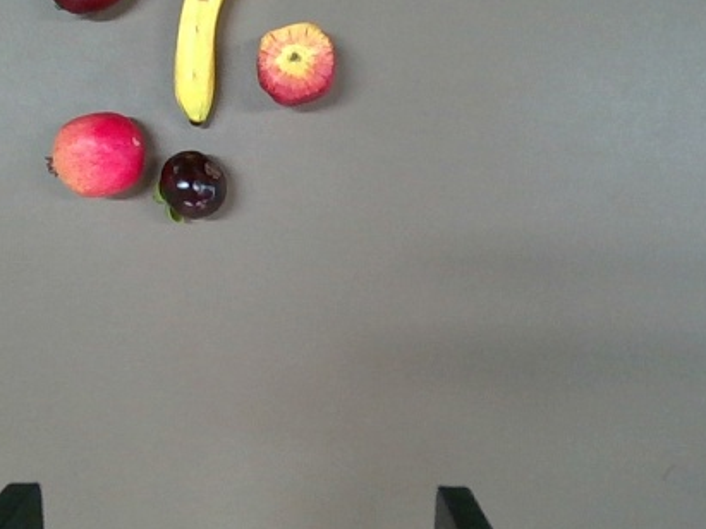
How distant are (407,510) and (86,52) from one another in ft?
1.782

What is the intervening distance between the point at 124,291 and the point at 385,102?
12.04 inches

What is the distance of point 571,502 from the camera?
68.1cm

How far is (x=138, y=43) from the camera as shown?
59.7 centimetres

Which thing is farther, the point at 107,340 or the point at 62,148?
the point at 107,340

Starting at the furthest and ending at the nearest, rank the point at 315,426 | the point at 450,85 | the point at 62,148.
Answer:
the point at 315,426 → the point at 450,85 → the point at 62,148

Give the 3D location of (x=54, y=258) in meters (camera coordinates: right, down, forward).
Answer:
(-0.290, -0.006, 0.620)

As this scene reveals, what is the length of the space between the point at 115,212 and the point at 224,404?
21.6 cm

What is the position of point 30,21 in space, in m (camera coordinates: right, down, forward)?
(-0.299, -0.226, 0.587)

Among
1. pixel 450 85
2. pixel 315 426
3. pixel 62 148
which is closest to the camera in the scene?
pixel 62 148

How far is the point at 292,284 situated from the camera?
25.04 inches

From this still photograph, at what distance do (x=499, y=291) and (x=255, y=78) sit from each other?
30.3cm

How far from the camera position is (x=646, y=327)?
0.658 meters

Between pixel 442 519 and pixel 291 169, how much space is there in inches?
19.85

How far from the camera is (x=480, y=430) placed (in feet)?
2.184

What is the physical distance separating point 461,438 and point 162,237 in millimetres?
351

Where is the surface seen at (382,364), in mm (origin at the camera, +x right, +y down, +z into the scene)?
(27, 97, 652)

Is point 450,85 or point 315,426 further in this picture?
point 315,426

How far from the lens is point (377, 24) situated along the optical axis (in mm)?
606

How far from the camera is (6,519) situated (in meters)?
0.124

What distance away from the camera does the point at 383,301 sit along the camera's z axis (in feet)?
2.109

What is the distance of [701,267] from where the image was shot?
0.651 metres

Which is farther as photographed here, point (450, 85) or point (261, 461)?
point (261, 461)
